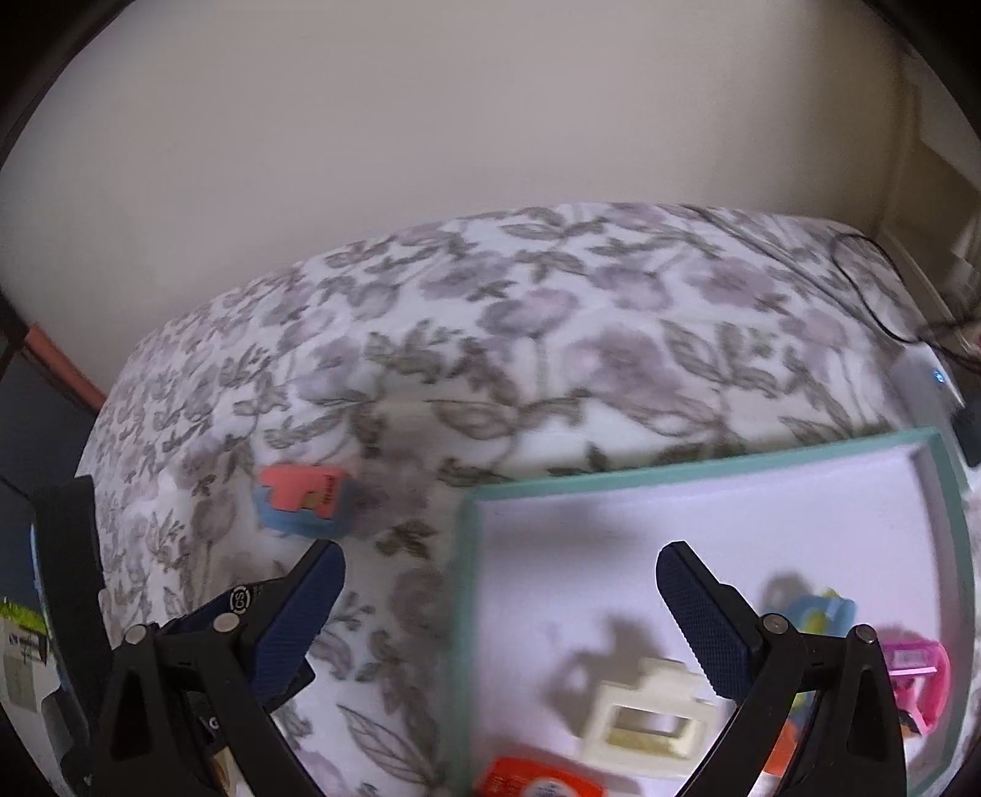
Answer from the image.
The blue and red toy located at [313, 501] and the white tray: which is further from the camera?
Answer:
The blue and red toy
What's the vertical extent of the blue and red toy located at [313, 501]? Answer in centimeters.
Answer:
2.0 cm
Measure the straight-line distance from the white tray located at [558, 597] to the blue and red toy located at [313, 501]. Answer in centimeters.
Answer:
14.2 cm
